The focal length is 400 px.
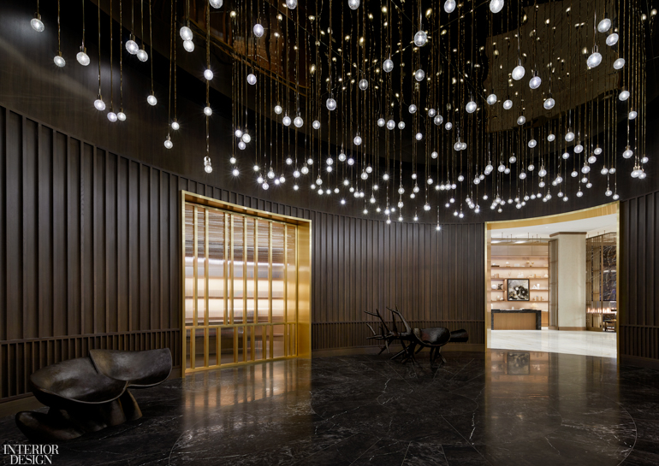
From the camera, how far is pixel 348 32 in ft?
20.9

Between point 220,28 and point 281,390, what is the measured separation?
5.76 metres

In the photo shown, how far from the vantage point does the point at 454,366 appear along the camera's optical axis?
8.41 meters

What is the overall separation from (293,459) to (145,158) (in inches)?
208

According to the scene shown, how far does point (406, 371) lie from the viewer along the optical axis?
768cm

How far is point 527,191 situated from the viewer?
1096 cm

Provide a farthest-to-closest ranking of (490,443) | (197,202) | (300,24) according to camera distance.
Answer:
(197,202), (300,24), (490,443)

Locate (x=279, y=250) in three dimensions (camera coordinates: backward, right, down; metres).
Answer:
(-9.64, -1.20, 0.43)

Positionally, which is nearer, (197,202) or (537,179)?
(197,202)

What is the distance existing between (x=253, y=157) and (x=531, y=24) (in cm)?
559

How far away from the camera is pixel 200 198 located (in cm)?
762

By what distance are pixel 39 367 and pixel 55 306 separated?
755mm

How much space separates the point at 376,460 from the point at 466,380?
12.9ft

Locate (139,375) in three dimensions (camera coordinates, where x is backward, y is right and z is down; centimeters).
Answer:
(-505, -239, 179)

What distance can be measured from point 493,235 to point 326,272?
1150cm

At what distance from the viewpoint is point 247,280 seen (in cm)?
891

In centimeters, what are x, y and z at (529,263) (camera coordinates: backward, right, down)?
(-1984, 985, 152)

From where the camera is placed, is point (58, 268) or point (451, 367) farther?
point (451, 367)

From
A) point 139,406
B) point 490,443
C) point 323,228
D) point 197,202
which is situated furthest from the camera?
point 323,228

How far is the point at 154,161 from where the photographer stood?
270 inches

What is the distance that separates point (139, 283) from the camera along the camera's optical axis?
21.3ft

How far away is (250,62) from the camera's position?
6969 mm

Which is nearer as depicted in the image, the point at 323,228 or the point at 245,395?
the point at 245,395
